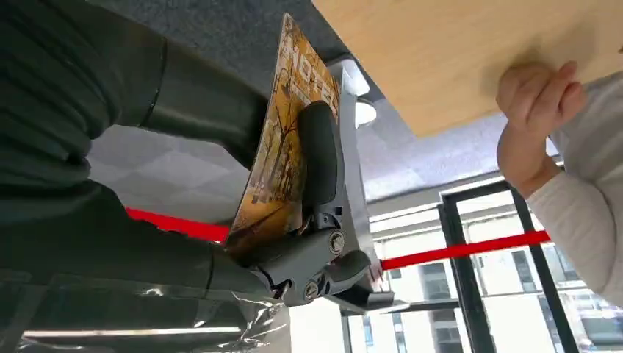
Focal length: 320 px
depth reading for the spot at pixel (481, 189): 3088 millimetres
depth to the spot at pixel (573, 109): 383 millimetres
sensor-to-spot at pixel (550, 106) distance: 376 millimetres
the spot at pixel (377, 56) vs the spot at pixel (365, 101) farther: the spot at pixel (365, 101)
